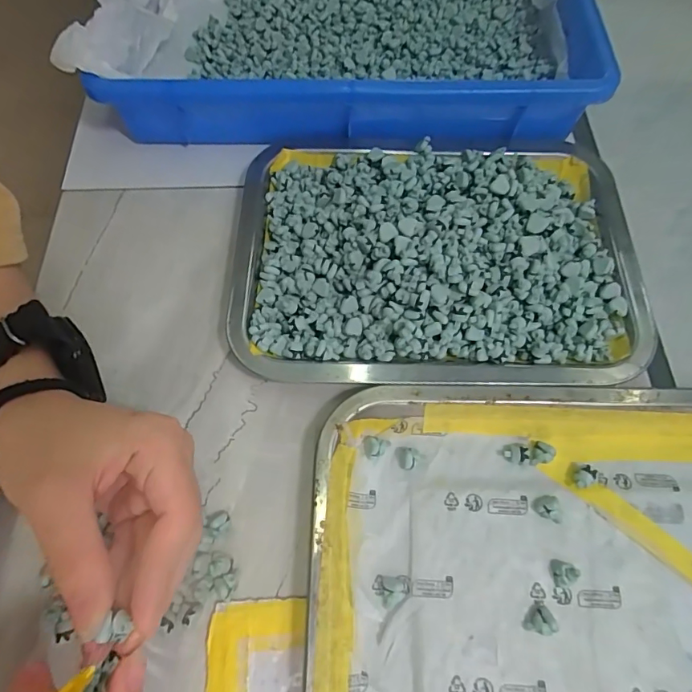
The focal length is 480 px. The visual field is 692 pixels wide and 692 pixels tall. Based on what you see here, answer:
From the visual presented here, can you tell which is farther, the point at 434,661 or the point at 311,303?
the point at 311,303

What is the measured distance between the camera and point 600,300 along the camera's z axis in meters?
0.322

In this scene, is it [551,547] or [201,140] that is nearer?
[551,547]

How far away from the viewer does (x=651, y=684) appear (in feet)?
0.775

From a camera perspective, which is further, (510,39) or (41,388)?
(510,39)

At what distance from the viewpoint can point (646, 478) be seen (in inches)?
11.11

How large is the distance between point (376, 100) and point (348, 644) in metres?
0.340

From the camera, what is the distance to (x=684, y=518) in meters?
0.271

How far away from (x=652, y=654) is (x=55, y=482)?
0.955 ft

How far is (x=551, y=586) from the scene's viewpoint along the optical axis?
25.3 cm

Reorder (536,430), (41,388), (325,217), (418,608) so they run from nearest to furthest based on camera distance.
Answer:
(41,388), (418,608), (536,430), (325,217)

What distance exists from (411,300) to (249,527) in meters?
0.159

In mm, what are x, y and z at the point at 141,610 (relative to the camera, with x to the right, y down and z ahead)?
(-73, 95, 172)

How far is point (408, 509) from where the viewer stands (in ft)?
0.885

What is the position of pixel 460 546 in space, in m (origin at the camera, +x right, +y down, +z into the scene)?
(0.062, 0.109, 0.261)

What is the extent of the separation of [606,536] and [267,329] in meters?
0.226

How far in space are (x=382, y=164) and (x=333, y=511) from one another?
9.51 inches

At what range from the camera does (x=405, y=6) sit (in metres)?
0.463

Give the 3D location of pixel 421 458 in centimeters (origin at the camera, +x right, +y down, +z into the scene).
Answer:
(4.4, 6.6, 27.9)

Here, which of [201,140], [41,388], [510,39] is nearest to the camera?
[41,388]

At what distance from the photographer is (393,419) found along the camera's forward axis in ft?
0.935

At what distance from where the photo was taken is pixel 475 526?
0.265 meters

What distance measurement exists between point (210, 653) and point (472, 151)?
36.8 centimetres
